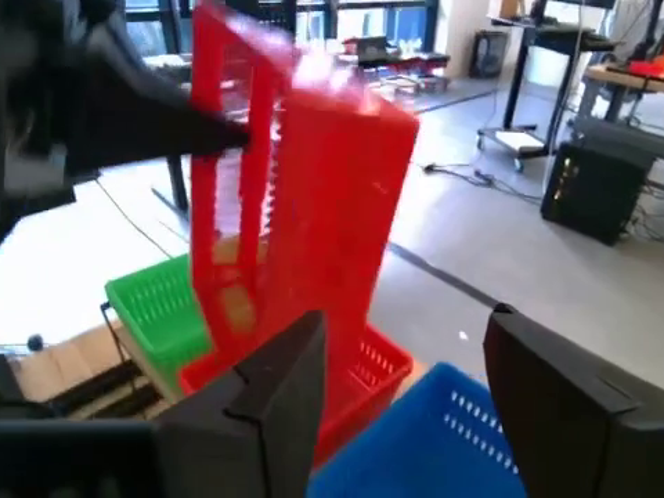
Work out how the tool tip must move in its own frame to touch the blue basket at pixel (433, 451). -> The gripper should go 4.0 centimeters right, 22.4 centimeters down and 18.7 centimeters forward.
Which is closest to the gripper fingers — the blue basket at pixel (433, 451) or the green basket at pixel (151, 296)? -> The blue basket.
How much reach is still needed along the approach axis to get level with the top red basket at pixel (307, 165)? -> 4.8 centimeters from the fingertips.
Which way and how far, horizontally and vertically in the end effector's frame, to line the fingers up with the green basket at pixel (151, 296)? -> You'd move 22.7 centimeters left and 14.2 centimeters down.
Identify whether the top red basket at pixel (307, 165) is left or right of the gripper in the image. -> Hmm, left.
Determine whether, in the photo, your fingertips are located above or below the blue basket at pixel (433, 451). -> The fingertips appear above the blue basket at pixel (433, 451) in the photo.
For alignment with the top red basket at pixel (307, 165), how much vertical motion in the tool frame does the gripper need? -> Roughly 3.1 centimeters up.
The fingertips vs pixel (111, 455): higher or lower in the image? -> In the image, the fingertips appear higher than pixel (111, 455).
